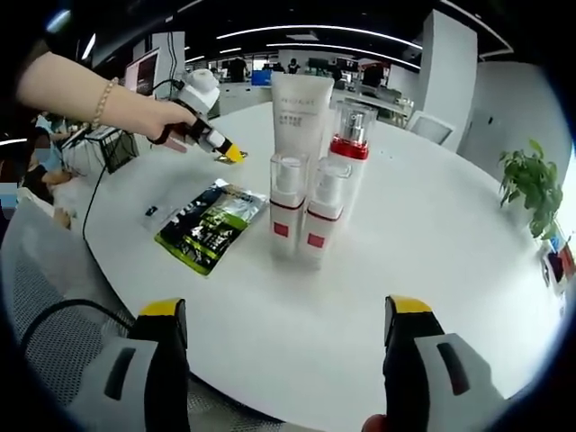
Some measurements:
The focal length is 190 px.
Query: Estimate the distance that separates the broad white round table @ x=432, y=243 and the green-and-black sachet @ x=202, y=225. Answer in millimeters.
Result: Around 354 mm.
Query: If you measured from the camera, would the tall white tube @ x=301, y=112 or the green-and-black sachet @ x=202, y=225 be closer?
Result: The tall white tube.
Query: Which is farther away in this picture, the broad white round table @ x=432, y=243 or the red collar @ x=347, y=143?
Result: The broad white round table.
Query: Range to the spot at pixel x=257, y=238 in millimeters?
Result: Around 240 mm.
Query: distance camera the spot at pixel x=262, y=189
Answer in millimeters.
Result: Around 323 mm.
Query: closer to camera: the spot at pixel x=131, y=202 or the spot at pixel x=391, y=349?
Result: The spot at pixel x=391, y=349.
Query: Distance, the tall white tube @ x=301, y=112 to the spot at pixel x=327, y=342 in millimeters?
Result: Around 216 mm.
